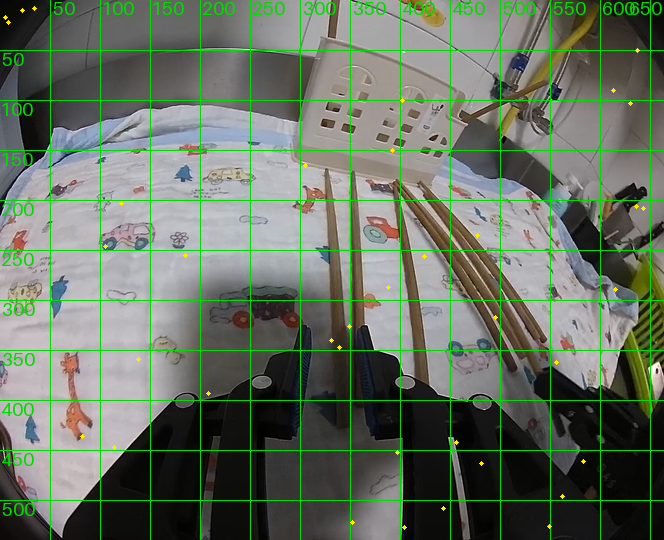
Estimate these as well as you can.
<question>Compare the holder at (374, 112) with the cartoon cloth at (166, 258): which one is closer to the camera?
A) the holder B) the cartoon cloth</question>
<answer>B</answer>
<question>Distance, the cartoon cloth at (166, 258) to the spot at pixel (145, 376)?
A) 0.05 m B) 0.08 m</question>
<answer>B</answer>
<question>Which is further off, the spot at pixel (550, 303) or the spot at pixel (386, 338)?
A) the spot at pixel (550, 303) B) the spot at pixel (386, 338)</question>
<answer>A</answer>
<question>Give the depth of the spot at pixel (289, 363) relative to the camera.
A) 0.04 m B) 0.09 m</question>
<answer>B</answer>
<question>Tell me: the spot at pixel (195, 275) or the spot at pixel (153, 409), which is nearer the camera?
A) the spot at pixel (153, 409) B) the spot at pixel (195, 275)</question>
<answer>A</answer>
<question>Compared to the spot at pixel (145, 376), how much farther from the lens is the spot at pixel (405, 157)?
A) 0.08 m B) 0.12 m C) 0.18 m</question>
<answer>C</answer>
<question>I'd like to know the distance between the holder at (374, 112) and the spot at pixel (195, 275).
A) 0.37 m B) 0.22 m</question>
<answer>B</answer>
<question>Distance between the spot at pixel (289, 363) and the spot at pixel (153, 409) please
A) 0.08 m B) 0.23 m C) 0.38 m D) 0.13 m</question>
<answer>A</answer>
